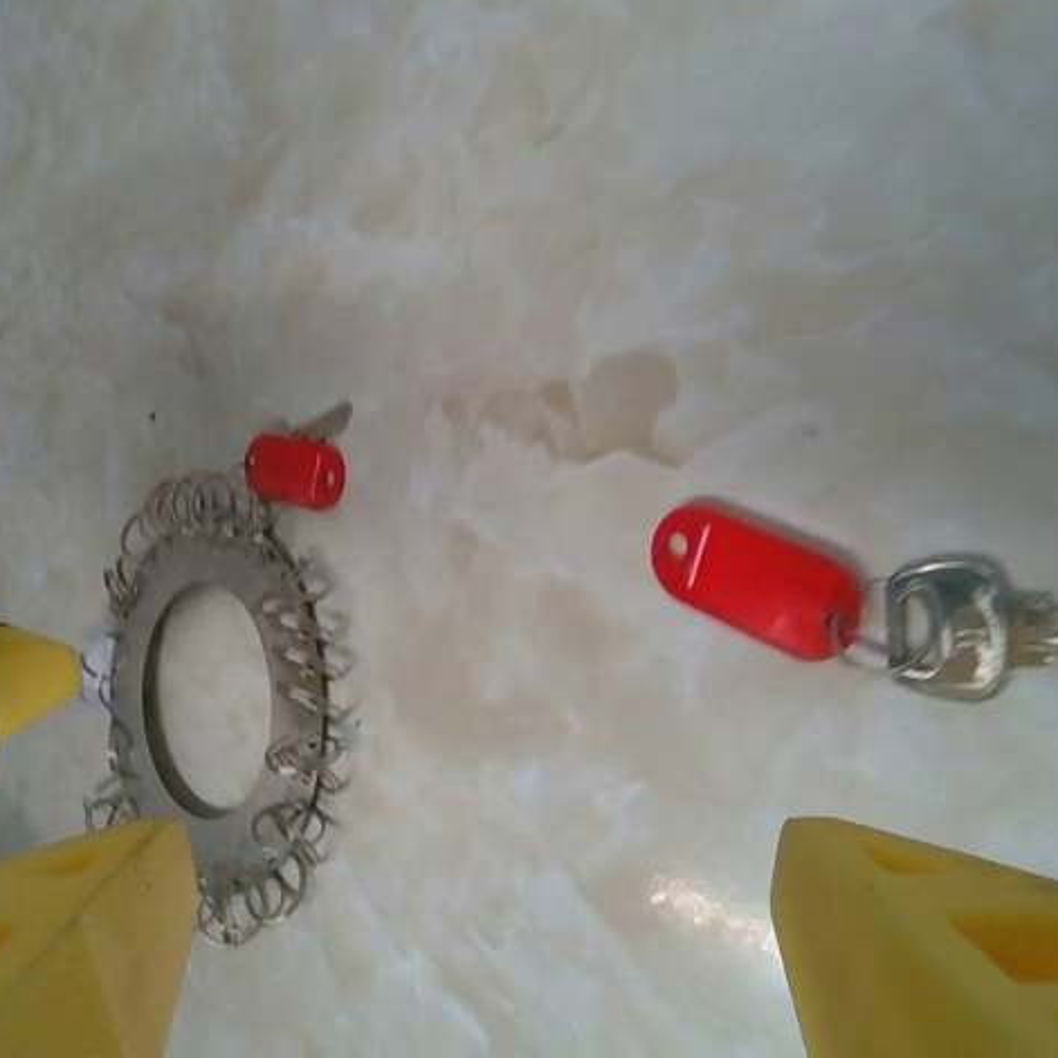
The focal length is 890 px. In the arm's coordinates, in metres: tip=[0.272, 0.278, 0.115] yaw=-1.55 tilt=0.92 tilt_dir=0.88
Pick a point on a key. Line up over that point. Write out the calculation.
Key: pixel (964, 630)
Going straight down, the gripper lands at: (869, 749)
Error right in the image ≈ 0.018 m
Error up in the image ≈ 0.023 m
Image right, in the arm's axes = (cos(yaw), sin(yaw)) = (cos(-1.55), sin(-1.55)) = (0.021, -1.000)
Image up, in the arm's axes = (-sin(yaw), cos(yaw)) = (1.000, 0.021)
Move = error right × image right + error up × image up = 0.018 × (0.021, -1.000) + 0.023 × (1.000, 0.021) = (0.023, -0.018) m
Target = tip + move = (0.272, 0.278) + (0.023, -0.018) = (0.295, 0.260) m
Distance to move = √(0.023² + (-0.018)²) = 0.029 m
Lined up before the move (within 0.02 m)? 0.029 ≥ 0.02, so no
